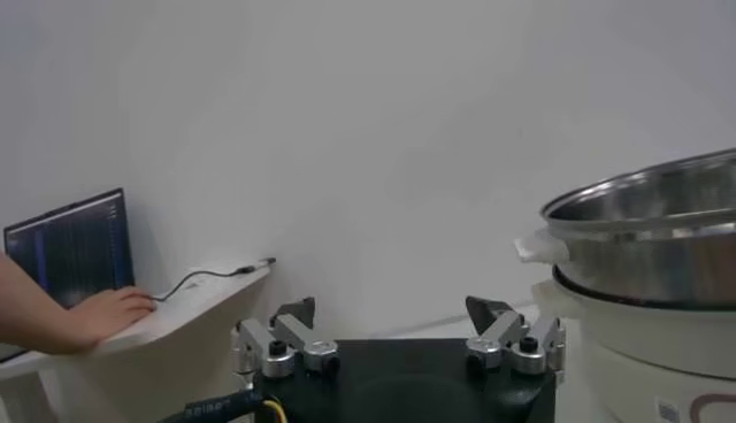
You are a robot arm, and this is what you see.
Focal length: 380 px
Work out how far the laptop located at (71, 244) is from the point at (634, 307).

107.5 centimeters.

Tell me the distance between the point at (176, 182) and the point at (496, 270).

71.7 centimeters.

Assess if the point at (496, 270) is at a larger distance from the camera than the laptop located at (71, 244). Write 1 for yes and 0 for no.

0

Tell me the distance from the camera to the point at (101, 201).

86.4 centimeters.

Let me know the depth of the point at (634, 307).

29.6 centimeters.

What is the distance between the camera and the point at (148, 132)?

85.5 centimeters.

